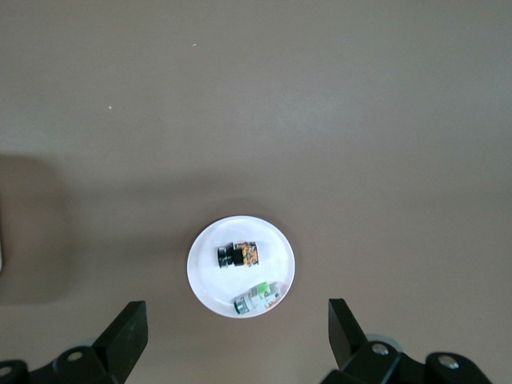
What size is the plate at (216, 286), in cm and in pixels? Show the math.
Actual size ≈ 18.6 cm
Edge pixels: (187, 267), (294, 267)
Apparent size = 294 - 187 = 107 px
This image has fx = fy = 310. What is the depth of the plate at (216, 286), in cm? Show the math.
Distance = focal length · actual size / apparent size = 310 · 18.6 / 107 = 53.9 cm
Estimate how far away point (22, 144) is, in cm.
49.6
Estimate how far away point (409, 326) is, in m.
0.589
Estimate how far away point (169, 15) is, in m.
0.477
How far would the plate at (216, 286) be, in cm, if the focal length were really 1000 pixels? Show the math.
Distance = focal length · actual size / apparent size = 1000 · 18.6 / 107 = 173.8 cm
